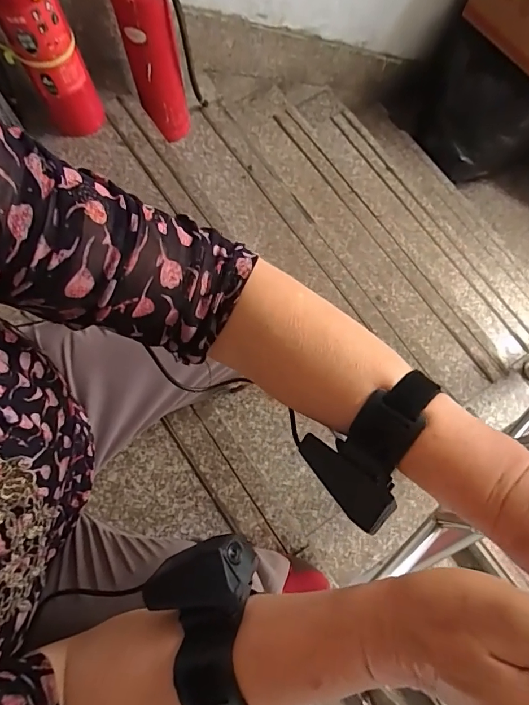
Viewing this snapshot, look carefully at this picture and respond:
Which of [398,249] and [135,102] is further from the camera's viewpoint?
[398,249]

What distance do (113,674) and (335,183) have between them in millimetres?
1520

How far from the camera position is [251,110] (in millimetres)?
1582

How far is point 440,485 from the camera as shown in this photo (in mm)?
246

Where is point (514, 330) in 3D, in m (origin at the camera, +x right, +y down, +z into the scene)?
(0.899, -0.070, 1.545)

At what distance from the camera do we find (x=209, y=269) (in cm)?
26.8

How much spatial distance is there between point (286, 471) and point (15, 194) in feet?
2.633

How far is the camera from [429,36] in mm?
1849

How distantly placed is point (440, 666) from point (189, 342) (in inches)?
8.52

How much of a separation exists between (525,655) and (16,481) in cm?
28.3

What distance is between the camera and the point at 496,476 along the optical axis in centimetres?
23.0

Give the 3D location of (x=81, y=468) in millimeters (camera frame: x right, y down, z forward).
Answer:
(-183, 119, 433)

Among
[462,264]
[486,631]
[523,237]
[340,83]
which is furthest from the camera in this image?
[523,237]

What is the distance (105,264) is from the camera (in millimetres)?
233

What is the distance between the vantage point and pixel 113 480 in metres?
0.753

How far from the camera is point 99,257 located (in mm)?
231

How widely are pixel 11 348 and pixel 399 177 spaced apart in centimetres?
172.8

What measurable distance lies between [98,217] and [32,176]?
0.106 feet

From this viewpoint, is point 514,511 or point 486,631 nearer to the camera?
point 486,631

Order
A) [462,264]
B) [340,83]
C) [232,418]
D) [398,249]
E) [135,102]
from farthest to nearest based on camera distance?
1. [340,83]
2. [462,264]
3. [398,249]
4. [135,102]
5. [232,418]

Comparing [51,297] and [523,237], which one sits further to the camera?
[523,237]

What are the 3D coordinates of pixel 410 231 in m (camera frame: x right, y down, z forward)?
(0.550, -0.442, 1.659)

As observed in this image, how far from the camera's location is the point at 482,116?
1807 millimetres
